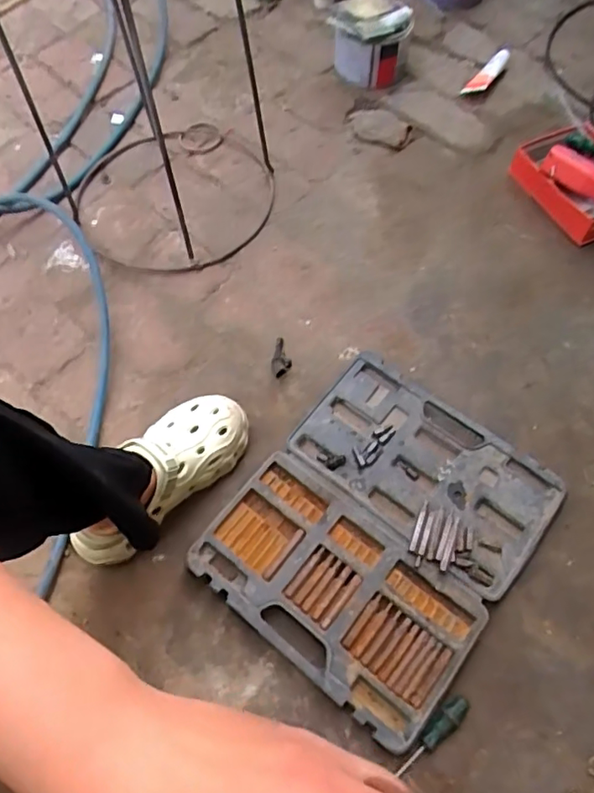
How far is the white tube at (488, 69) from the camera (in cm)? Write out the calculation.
Edges: (508, 49), (462, 95)
Real size ≈ 13.4 cm
Apparent size = √((508 − 462)² + (95 − 49)²) = 65 px
Focal length ≈ 550 px
Depth = focal length × real size ÷ apparent size = 550 × 13.4 ÷ 65 = 113.4 cm
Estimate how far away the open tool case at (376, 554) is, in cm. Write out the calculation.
Edges: (459, 413), (292, 665)
Real size ≈ 39.4 cm
Apparent size = √((459 − 292)² + (665 − 413)²) = 302 px
Depth = focal length × real size ÷ apparent size = 550 × 39.4 ÷ 302 = 71.8 cm
